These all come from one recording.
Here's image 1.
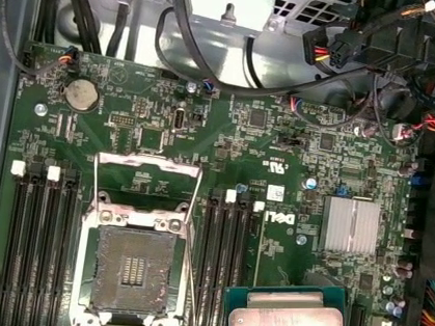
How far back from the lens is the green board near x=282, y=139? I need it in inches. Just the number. 12.3
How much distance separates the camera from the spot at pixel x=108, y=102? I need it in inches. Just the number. 11.5
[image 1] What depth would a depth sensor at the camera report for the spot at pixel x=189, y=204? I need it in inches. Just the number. 11.7
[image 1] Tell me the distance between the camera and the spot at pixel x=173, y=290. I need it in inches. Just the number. 11.5
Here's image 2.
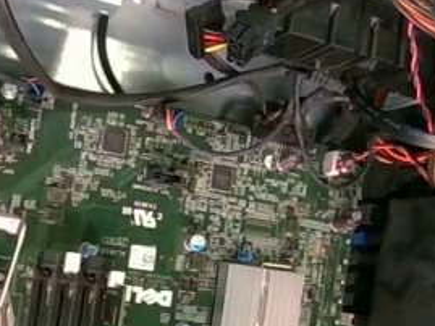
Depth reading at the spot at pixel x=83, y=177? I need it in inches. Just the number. 11.8
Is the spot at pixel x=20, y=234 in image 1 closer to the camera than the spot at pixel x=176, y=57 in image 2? yes
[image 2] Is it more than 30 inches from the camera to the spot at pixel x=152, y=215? no
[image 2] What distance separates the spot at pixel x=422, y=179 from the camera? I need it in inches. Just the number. 13.0
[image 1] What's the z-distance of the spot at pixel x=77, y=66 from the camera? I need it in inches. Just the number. 11.4
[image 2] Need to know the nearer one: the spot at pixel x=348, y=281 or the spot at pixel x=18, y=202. spot at pixel x=18, y=202
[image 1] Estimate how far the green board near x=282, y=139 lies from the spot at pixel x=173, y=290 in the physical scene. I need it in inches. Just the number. 5.4
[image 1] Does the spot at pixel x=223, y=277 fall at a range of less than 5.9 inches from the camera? no
